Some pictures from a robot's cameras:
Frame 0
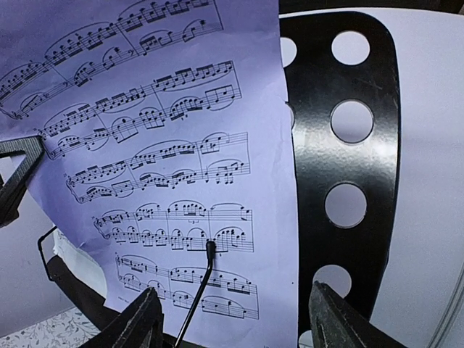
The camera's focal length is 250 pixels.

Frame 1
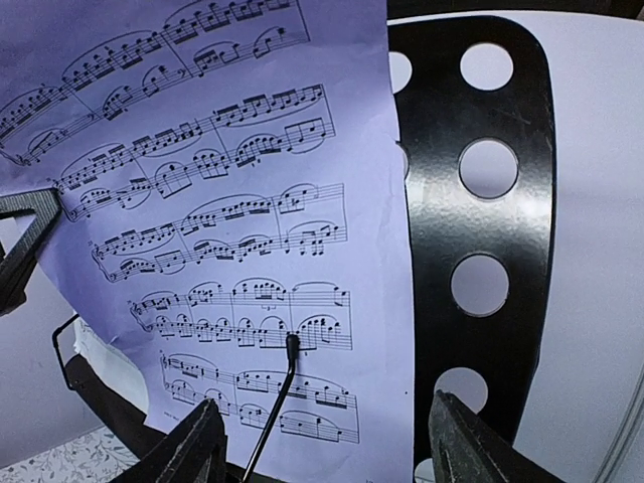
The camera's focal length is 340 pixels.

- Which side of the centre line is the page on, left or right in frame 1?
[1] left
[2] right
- [1]
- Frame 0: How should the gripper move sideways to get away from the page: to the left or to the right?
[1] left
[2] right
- [2]
